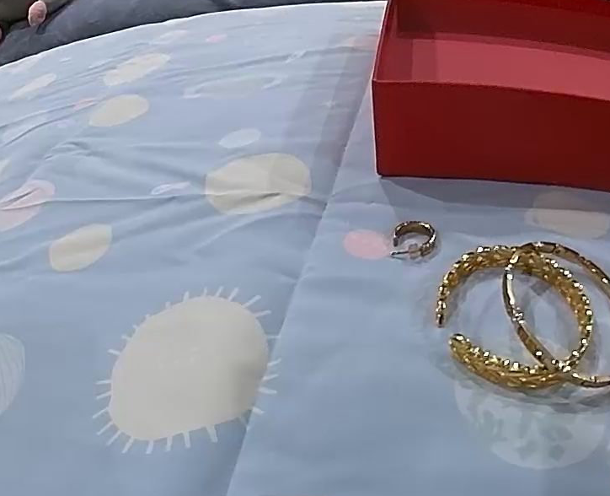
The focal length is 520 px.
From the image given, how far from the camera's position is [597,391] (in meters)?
0.145

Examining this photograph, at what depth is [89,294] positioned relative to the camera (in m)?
0.210

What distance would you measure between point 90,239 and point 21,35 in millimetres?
1023

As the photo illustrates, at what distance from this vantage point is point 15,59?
0.971m

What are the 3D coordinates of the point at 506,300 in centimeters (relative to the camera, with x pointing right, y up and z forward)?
(6.6, -1.6, 16.1)

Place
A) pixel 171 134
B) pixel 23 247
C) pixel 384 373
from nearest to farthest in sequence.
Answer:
pixel 384 373, pixel 23 247, pixel 171 134

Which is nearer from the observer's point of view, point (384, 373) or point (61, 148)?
point (384, 373)

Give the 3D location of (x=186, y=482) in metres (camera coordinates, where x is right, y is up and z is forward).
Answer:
(-0.037, -0.068, 0.141)

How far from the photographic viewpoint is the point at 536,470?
12.9 cm

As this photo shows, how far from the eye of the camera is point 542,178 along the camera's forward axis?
0.224 metres

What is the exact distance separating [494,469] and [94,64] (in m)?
0.491

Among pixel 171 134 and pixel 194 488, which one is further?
pixel 171 134

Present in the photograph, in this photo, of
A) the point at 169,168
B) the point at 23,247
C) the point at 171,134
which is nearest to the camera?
the point at 23,247

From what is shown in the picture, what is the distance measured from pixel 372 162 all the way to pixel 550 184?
0.086 meters

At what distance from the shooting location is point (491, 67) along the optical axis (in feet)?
1.107

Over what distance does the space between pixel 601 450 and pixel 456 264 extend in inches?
3.33

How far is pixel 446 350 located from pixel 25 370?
0.533 feet

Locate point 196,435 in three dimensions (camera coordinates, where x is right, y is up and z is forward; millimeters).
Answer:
(-35, -57, 153)

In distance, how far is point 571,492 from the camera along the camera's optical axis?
0.121 metres

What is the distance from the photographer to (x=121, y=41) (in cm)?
50.9

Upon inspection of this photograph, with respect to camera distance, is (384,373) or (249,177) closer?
(384,373)

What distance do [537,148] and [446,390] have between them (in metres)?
0.125

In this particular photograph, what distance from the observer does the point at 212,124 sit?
1.014 ft
